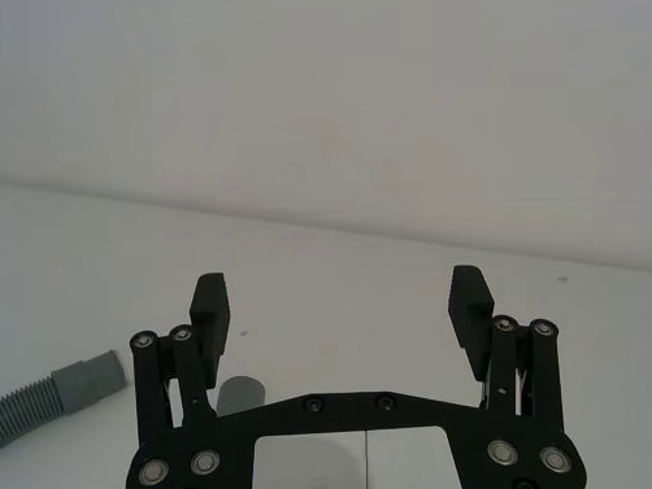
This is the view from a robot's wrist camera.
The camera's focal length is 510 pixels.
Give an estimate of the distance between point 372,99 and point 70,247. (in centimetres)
28.0 centimetres
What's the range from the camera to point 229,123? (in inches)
17.6 inches
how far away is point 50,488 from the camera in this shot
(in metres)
0.255 metres
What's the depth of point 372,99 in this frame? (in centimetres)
41.5 centimetres
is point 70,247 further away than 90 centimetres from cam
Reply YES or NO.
NO
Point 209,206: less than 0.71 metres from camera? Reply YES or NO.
YES
